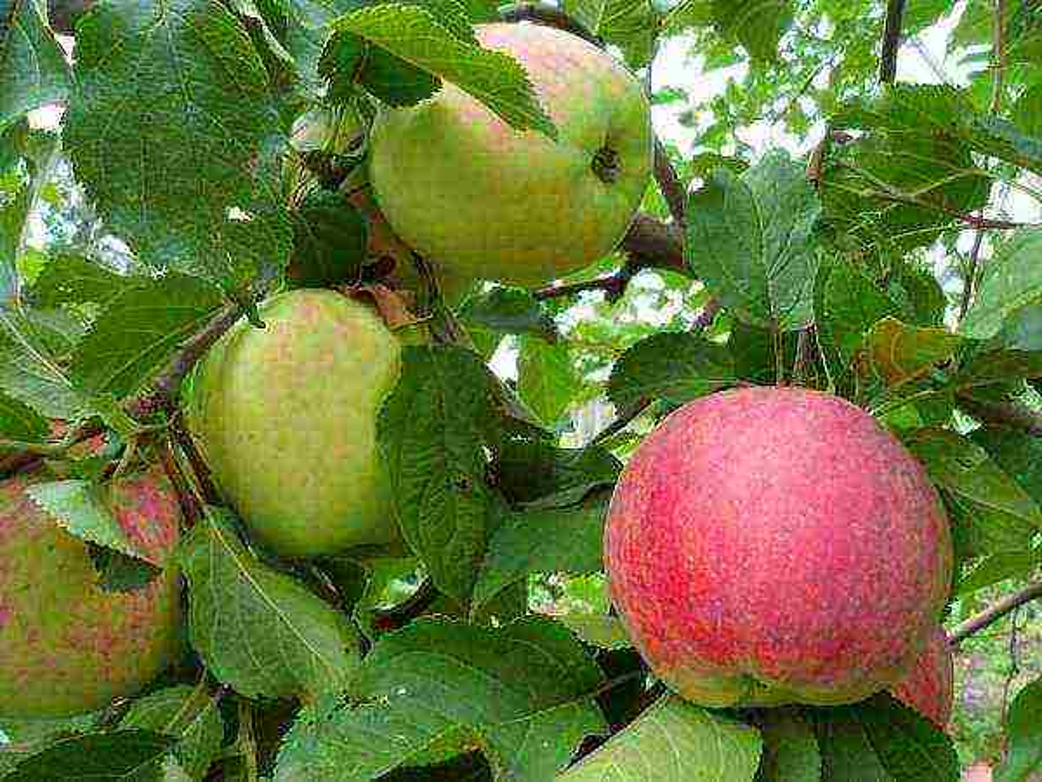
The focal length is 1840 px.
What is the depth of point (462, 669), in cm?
41.7
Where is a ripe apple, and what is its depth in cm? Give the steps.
Location: (775, 551)
Edges: (612, 510), (945, 593)
Size in pixels = sqrt((945 - 612)^2 + (593 - 510)^2) = 343 px
Physical size ≈ 7.5 cm
Distance = focal length * physical size / size in pixels = 1840 * 7.5 / 343 = 40.2 cm
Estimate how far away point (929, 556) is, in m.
0.403
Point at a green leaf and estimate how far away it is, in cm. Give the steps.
Location: (441, 461)
Edges: (435, 346), (448, 595)
Size in pixels = sqrt((448 - 435)^2 + (595 - 346)^2) = 249 px
Physical size ≈ 6.3 cm
Distance = focal length * physical size / size in pixels = 1840 * 6.3 / 249 = 46.6 cm
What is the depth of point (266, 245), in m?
0.391
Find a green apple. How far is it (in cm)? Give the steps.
Location: (520, 172)
Edges: (388, 218), (648, 110)
Size in pixels = sqrt((648 - 388)^2 + (218 - 110)^2) = 282 px
Physical size ≈ 6.9 cm
Distance = focal length * physical size / size in pixels = 1840 * 6.9 / 282 = 45.0 cm
